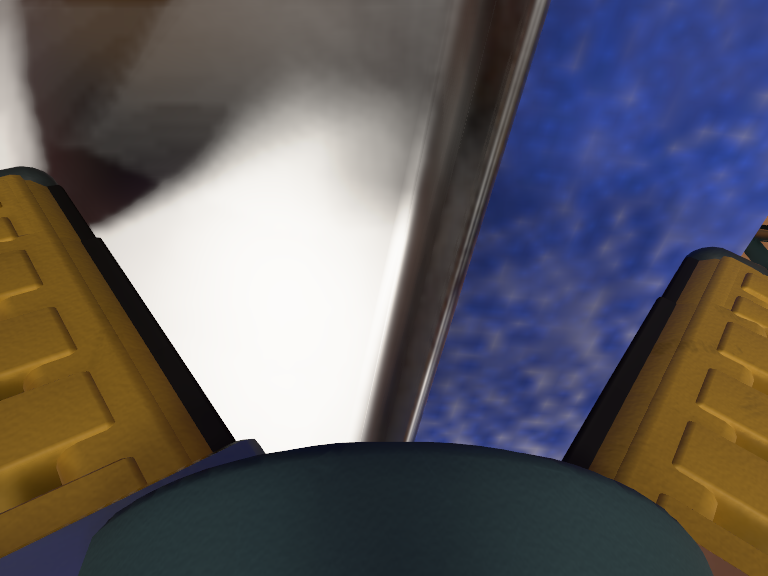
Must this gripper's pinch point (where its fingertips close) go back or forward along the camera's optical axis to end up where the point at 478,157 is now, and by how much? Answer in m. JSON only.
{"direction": "back", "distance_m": 0.027}

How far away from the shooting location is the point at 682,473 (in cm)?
7.0

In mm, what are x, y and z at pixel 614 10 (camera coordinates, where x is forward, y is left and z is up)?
(125, -48, 58)

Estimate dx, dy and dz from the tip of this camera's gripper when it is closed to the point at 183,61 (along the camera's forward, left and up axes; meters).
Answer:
(-0.015, 0.034, 0.036)

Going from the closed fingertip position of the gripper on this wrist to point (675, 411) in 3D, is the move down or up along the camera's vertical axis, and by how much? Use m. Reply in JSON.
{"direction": "down", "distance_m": 0.019}

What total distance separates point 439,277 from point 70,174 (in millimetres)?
75

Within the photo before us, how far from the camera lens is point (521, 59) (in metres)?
0.079

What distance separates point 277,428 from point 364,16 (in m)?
0.114

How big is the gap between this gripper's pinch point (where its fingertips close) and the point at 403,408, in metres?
0.036

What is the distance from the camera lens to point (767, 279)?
0.107 metres

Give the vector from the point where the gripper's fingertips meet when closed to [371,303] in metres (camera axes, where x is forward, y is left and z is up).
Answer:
(0.022, 0.002, -0.006)

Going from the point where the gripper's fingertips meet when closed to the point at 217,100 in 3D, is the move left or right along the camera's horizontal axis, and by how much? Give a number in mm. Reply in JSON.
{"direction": "left", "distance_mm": 29}

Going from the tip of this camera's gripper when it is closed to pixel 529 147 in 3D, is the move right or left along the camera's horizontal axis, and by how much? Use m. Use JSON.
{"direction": "right", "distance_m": 0.036}

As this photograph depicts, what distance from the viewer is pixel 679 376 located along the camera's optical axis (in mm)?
83

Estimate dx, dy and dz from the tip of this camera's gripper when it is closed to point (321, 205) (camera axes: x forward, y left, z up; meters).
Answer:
(0.004, 0.012, 0.014)

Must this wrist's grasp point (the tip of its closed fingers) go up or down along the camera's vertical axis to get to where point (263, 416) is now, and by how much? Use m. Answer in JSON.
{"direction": "down", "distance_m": 0.039}

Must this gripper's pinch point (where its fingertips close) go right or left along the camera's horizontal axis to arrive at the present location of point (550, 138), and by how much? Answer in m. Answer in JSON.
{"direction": "right", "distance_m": 0.041}

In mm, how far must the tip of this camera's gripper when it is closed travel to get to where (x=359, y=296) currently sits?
21

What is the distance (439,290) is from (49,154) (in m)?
0.079

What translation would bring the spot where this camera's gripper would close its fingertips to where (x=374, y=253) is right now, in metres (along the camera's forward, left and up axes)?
(0.012, 0.001, 0.005)
